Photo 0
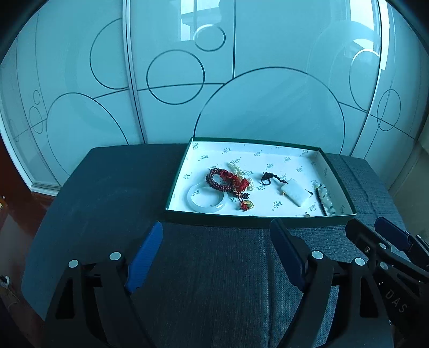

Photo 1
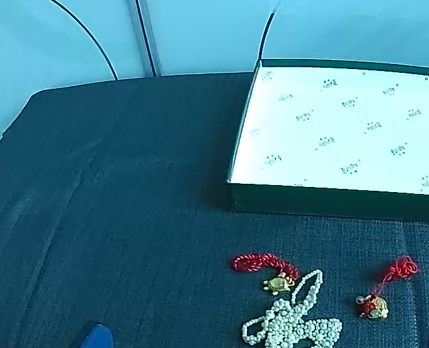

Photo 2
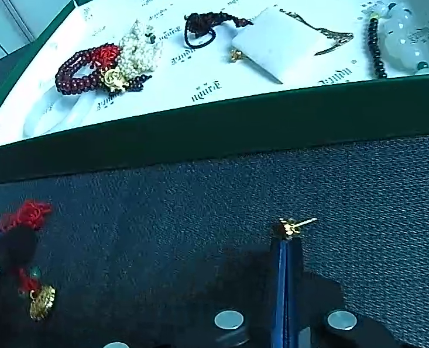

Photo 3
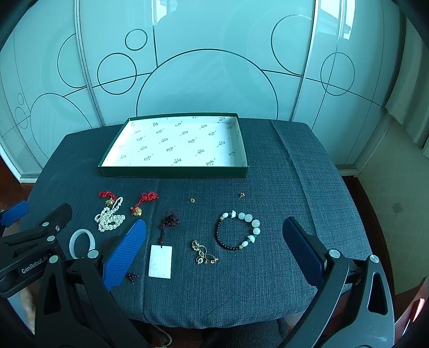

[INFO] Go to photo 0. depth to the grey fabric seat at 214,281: 18.6 centimeters
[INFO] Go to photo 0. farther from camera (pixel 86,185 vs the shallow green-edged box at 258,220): pixel 86,185
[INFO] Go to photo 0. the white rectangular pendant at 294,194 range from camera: 28.3 centimeters
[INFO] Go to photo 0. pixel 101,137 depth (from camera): 45.4 centimeters
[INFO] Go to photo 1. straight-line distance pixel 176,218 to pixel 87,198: 10.4 centimeters
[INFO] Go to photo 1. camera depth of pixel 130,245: 32.8 centimeters
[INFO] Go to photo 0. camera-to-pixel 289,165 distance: 35.9 centimeters
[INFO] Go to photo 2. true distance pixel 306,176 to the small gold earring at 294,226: 2.4 centimeters
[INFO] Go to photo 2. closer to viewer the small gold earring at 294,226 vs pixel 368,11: the small gold earring at 294,226
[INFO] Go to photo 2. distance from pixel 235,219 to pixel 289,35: 10.8 centimeters
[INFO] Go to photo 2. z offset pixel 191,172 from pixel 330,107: 4.3 centimeters
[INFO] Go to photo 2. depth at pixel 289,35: 18.7 centimeters
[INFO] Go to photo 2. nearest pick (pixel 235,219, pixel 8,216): pixel 235,219
